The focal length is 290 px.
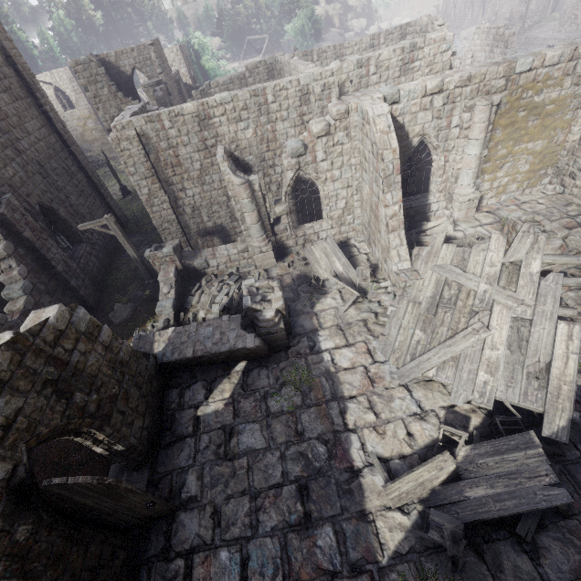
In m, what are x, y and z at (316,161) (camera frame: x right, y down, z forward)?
(1.09, -5.40, 12.21)

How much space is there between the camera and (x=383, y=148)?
9870mm

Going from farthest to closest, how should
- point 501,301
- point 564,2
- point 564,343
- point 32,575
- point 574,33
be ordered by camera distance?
point 564,2 > point 574,33 > point 501,301 > point 564,343 > point 32,575

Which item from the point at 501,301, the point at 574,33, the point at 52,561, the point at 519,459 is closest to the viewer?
the point at 52,561

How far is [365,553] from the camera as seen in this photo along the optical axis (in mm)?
6509

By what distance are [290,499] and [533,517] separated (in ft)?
17.6

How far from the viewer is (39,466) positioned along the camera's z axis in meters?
9.98

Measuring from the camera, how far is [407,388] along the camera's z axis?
897 centimetres

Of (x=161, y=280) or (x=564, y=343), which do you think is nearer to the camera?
(x=564, y=343)

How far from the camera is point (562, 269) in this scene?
11061mm

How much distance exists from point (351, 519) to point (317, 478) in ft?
3.79

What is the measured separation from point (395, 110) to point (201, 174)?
970 cm

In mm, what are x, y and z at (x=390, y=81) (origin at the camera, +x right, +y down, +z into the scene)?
(4894, -10210, 14277)

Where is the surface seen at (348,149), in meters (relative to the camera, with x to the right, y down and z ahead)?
(2.40, -5.85, 12.10)

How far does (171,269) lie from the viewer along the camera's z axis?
13848 mm

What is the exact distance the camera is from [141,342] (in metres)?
11.3

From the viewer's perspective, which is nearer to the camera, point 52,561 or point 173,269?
point 52,561

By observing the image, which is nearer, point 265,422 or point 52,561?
point 52,561

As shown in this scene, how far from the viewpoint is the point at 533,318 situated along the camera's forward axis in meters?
8.35

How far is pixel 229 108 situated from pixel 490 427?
15.9 m

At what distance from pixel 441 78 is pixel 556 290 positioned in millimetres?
8565

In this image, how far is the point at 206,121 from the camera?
13.9 meters

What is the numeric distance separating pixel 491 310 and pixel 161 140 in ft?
51.1
